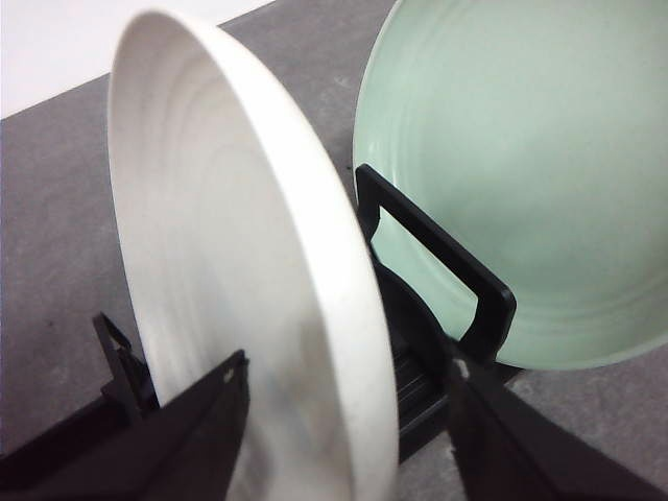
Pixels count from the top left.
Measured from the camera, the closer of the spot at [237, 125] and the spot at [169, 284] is the spot at [237, 125].
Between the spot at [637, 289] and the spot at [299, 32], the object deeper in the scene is the spot at [299, 32].
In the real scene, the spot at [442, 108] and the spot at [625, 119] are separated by 93 millimeters, point to point.
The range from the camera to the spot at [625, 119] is 197 millimeters.
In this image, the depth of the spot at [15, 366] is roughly 295 millimeters.
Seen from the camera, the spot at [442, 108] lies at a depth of 261 millimeters.
